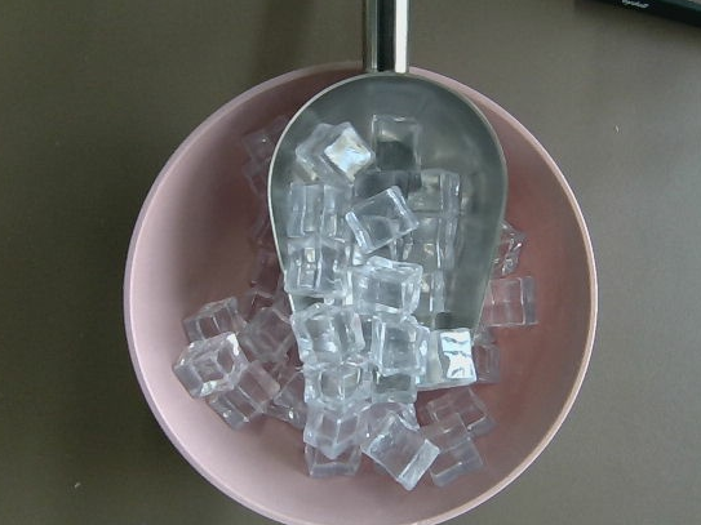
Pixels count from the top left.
**I'm trying to tell which is farther from the camera, the point at 358,74 or the point at 535,520.
A. the point at 358,74
B. the point at 535,520**
B. the point at 535,520

**Which is further into the scene, the point at 216,369 or the point at 344,41?
A. the point at 344,41
B. the point at 216,369**
A. the point at 344,41

**Can you measure the point at 111,5 to the point at 50,236?
A. 0.14 metres
B. 0.05 metres
C. 0.08 metres**
A. 0.14 metres

**How much is the distance from the point at 3,57 to the point at 535,520?
A. 0.84 metres
B. 0.41 metres**
B. 0.41 metres

